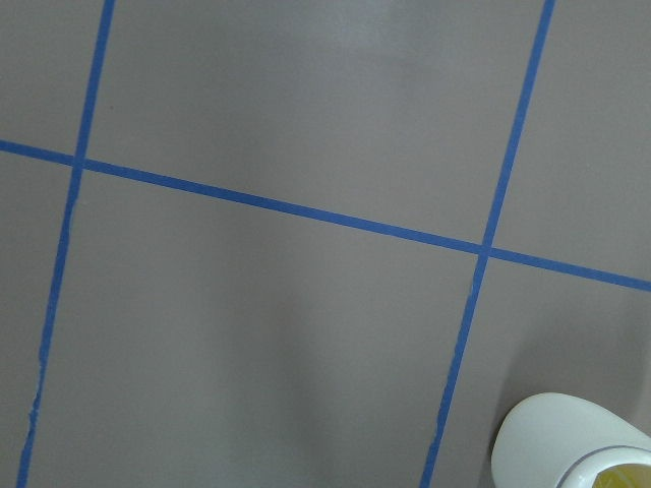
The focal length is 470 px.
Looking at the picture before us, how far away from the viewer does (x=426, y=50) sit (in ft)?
1.456

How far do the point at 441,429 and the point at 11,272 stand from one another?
1.490 feet

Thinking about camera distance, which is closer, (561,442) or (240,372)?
(561,442)

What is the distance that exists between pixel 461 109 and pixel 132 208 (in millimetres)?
329

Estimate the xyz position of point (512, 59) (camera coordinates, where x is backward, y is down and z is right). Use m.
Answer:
(-0.446, -0.174, 0.176)

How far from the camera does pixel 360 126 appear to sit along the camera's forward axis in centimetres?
45.0

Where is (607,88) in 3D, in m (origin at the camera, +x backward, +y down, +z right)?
(-0.451, -0.148, 0.270)

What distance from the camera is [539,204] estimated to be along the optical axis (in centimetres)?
46.1

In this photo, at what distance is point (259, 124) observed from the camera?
1.467 feet

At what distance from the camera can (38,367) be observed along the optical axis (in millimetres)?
464

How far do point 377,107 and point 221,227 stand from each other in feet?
0.621

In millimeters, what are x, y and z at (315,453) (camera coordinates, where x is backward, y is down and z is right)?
(-482, 217, -11)

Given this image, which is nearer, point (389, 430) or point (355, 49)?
point (355, 49)

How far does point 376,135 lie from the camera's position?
45.1 cm

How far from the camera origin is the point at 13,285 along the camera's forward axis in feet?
1.494

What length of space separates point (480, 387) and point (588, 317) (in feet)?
0.425

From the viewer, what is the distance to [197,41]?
43.8 centimetres

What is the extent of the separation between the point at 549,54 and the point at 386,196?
20.5 cm

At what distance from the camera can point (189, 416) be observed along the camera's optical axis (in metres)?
0.473

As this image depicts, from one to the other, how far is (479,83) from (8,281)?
492 mm

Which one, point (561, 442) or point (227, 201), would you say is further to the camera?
point (227, 201)
